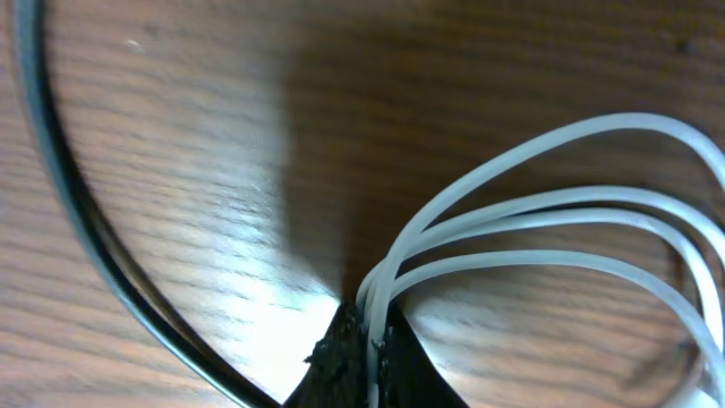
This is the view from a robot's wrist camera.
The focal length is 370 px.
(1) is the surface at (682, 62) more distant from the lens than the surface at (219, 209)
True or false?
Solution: false
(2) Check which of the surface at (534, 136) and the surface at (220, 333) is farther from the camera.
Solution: surface at (220, 333)
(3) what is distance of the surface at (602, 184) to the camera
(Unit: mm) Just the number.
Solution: 79
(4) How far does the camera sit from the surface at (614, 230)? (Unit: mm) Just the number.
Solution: 82
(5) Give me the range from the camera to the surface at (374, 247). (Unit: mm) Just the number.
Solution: 89
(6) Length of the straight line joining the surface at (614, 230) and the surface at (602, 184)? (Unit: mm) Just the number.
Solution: 12
